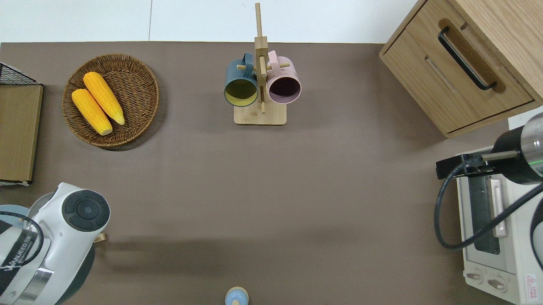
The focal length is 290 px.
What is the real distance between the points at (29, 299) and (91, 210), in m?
0.135
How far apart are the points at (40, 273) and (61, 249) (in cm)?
3.7
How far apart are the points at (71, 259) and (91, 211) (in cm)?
7.3
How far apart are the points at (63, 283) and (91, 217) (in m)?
0.096
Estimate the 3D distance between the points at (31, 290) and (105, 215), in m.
0.127
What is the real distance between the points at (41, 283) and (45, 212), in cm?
10.3
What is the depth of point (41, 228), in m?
0.458
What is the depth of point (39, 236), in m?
0.439
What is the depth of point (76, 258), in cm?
43.8
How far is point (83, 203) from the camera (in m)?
0.451
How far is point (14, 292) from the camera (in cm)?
39.3
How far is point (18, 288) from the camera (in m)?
0.393
